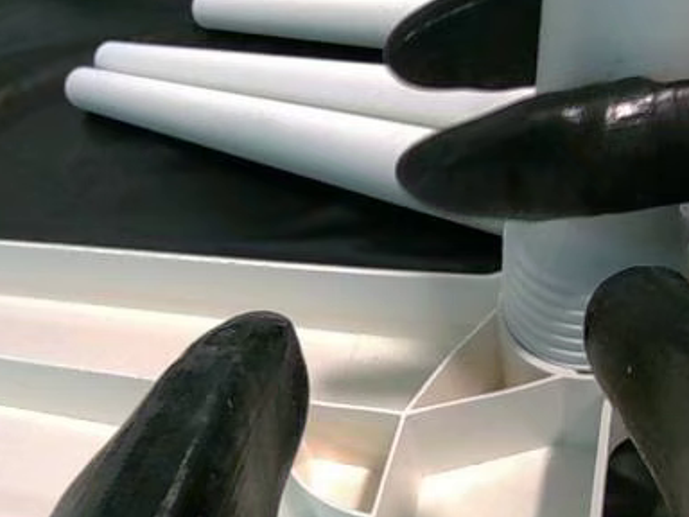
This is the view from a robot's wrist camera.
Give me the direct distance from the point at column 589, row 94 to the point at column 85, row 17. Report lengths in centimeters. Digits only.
46.4
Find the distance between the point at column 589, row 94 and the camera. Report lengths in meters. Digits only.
0.138
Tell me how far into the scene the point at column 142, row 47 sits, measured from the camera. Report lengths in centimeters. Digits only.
42.1
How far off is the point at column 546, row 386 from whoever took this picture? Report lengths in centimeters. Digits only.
18.2
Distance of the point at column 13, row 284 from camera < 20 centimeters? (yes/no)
No
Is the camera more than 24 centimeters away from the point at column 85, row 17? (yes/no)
Yes
